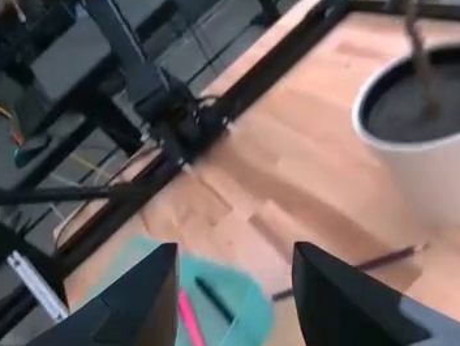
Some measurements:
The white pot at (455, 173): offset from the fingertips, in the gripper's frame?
197 millimetres to the right, 53 millimetres down, 228 millimetres forward
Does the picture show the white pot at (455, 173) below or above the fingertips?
Above
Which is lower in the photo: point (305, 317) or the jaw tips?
Point (305, 317)
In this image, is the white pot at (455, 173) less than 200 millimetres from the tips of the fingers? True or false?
False
